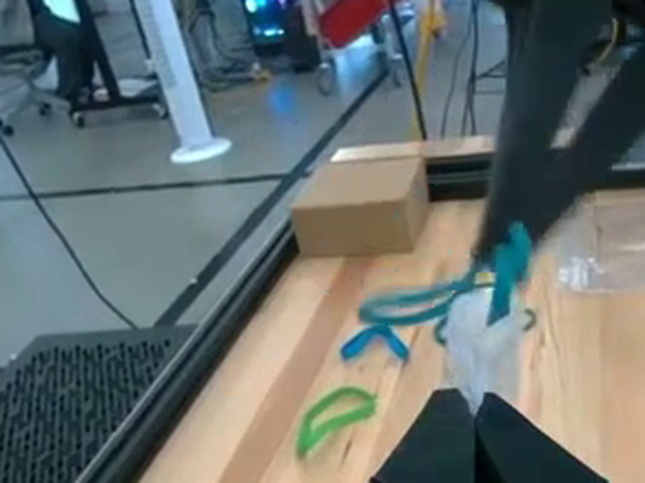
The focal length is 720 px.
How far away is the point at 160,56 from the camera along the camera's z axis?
3375 mm

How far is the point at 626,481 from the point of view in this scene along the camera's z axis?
0.347 metres

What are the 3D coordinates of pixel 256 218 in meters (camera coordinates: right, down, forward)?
(-0.245, -0.084, 2.822)

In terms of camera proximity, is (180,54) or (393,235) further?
(180,54)

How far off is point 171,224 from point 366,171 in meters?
2.323

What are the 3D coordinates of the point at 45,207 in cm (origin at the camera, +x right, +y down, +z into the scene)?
(-122.7, -14.4, 339.6)

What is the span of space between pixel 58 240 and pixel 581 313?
282.7 centimetres

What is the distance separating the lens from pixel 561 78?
0.144 metres

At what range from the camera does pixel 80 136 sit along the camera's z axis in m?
4.507

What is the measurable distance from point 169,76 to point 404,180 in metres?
2.936

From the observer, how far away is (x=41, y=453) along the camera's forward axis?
740mm

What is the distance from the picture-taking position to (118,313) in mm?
2348

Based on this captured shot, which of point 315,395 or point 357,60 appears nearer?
point 315,395

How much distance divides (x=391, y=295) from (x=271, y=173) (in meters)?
2.698

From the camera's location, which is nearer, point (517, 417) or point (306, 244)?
point (517, 417)

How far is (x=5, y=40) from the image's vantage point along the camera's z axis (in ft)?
13.870

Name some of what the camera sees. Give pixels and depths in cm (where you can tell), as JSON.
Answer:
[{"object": "teal band", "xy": [508, 264]}, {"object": "cardboard box", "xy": [362, 200], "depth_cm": 62.9}]

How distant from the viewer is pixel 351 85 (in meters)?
4.120
